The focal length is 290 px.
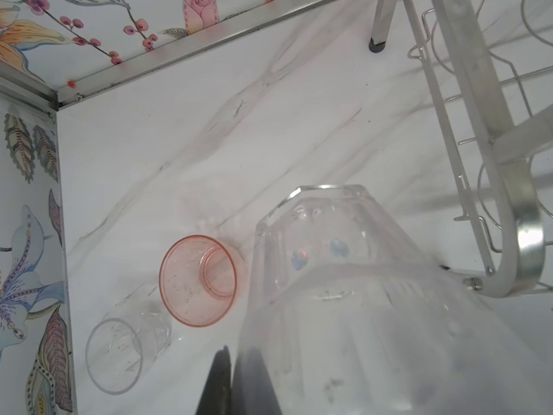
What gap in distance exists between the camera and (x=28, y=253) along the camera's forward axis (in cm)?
36.6

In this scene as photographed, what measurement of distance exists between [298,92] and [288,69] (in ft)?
0.097

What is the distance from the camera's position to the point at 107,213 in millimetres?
358

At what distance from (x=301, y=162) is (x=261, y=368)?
10.27 inches

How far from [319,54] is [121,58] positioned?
282mm

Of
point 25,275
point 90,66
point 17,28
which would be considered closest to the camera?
point 17,28

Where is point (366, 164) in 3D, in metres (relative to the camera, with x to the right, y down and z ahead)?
(0.090, -0.042, 0.318)

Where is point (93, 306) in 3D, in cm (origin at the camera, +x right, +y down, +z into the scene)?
(-23.2, 11.8, 34.7)

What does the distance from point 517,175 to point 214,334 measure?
28.8 cm

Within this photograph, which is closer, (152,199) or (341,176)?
(341,176)

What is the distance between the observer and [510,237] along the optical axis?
16.3cm

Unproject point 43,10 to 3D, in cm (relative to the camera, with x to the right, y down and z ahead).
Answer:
(-26.6, -21.1, 30.0)

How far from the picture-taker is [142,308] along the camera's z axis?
0.339 m

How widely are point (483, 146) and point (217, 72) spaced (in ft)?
0.953

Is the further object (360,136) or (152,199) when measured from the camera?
(152,199)

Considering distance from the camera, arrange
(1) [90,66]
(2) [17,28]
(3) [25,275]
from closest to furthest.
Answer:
(2) [17,28] → (3) [25,275] → (1) [90,66]

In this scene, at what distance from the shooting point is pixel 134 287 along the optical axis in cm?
34.2

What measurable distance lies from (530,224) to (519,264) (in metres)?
0.020

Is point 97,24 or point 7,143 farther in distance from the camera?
point 7,143

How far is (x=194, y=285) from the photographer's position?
33.2 cm

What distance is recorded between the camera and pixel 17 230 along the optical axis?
355mm

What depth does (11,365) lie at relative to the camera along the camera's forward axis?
322 millimetres

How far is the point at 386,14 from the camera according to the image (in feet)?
0.913
